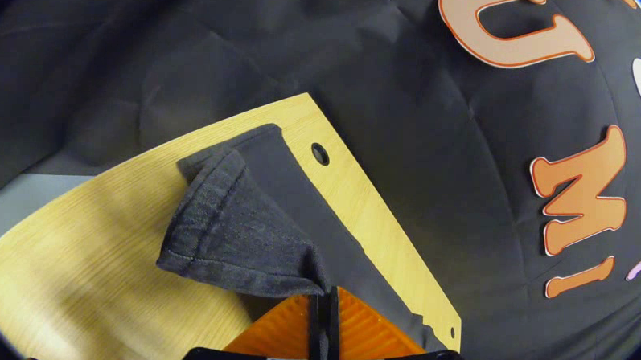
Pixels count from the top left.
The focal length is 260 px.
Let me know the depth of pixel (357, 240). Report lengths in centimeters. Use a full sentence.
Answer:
Relative to the camera, pixel (357, 240) sits at a depth of 50.8 centimeters.
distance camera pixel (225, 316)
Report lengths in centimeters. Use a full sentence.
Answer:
Pixel (225, 316) lies at roughly 22.6 centimeters from the camera.
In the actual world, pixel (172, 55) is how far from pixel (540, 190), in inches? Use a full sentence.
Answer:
The 3D distance between pixel (172, 55) and pixel (540, 190) comes to 40.1 inches.
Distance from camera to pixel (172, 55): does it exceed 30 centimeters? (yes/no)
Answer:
Yes
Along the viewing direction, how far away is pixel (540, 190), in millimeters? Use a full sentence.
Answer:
The depth of pixel (540, 190) is 452 millimeters.
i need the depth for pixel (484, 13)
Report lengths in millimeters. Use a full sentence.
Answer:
Pixel (484, 13) has a depth from the camera of 332 millimeters.
